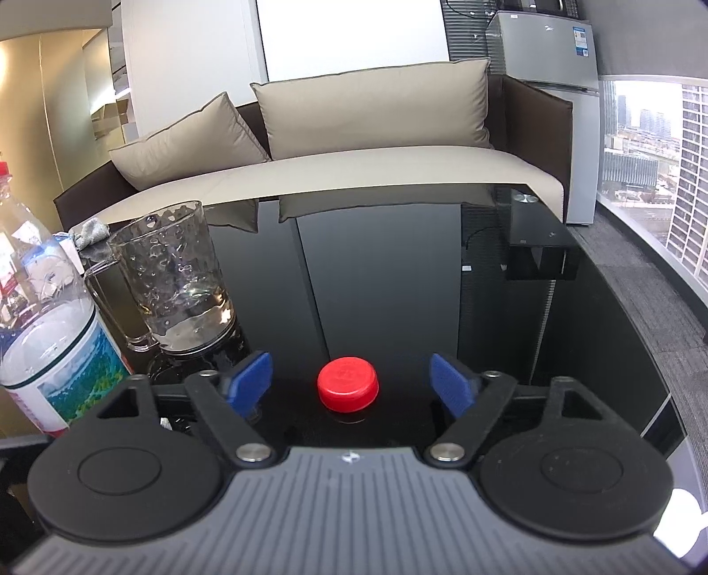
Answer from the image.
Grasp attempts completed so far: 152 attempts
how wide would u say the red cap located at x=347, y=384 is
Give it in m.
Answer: 0.035 m, roughly.
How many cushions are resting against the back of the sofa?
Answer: Two cushions.
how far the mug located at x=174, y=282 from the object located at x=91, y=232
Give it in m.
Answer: I get 0.703 m.
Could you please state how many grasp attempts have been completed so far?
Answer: A total of 152 grasp attempts have been completed so far.
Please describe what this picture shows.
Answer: A gripper with blue-tipped fingers faces a red cap on a glossy black table, with a glass mug and a plastic bottle to the left and a sofa with cushions behind.
